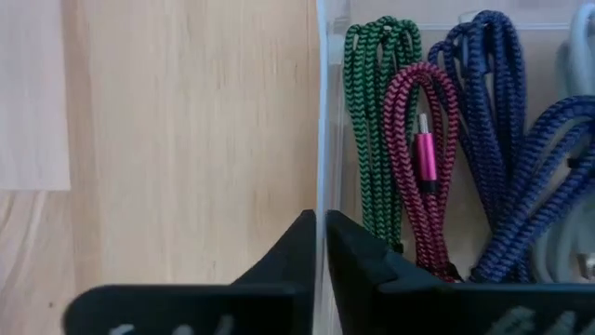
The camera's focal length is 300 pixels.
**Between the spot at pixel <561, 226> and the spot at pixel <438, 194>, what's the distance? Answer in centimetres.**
4.5 cm

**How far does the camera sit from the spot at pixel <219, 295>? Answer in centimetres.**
3.4 cm

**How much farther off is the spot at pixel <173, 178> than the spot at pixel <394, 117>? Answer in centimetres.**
2.9 cm

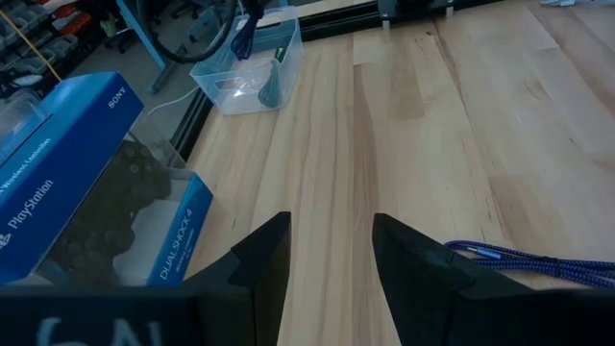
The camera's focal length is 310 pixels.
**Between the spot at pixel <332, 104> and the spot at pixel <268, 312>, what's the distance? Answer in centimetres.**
41.1 cm

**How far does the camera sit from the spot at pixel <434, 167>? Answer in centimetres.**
33.9 cm

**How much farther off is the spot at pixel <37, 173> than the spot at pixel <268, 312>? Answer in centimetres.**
12.8 cm

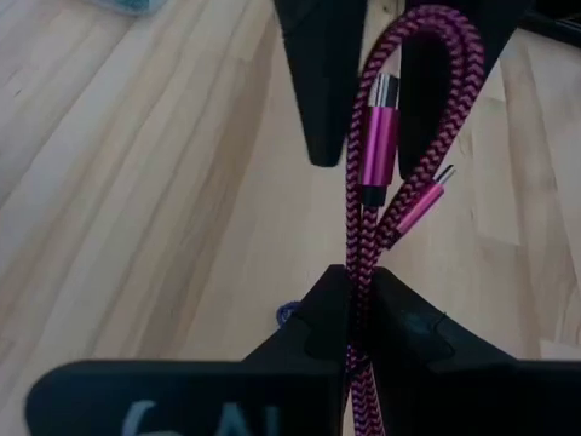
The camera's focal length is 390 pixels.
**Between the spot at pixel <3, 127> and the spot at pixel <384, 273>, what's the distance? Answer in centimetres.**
32.0 cm

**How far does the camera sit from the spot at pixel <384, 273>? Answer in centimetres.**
9.9 cm

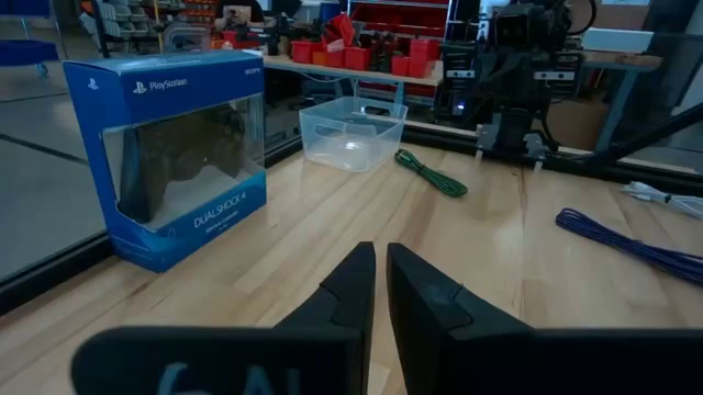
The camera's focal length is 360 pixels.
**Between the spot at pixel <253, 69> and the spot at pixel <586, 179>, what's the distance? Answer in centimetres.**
58.4 cm

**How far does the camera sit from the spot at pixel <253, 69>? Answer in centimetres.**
37.6 cm

